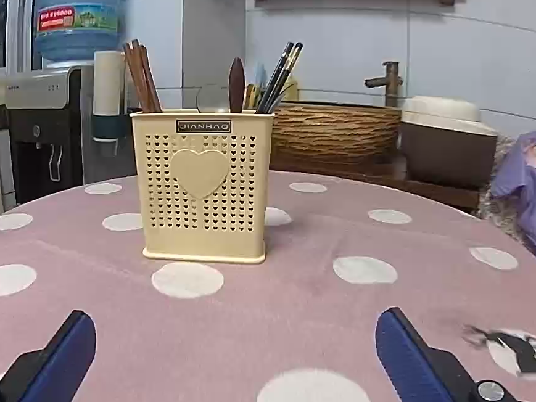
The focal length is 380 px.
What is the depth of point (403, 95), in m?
1.132
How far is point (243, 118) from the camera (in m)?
0.349
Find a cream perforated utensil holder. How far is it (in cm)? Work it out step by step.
Location: (202, 164)
Edges: (138, 182), (266, 189)
Apparent size = √((266 − 138)² + (189 − 182)²) = 128 px
True size ≈ 13.0 cm
Depth = focal length × true size ÷ apparent size = 380 × 13.0 ÷ 128 = 38.6 cm
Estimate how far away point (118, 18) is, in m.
1.043
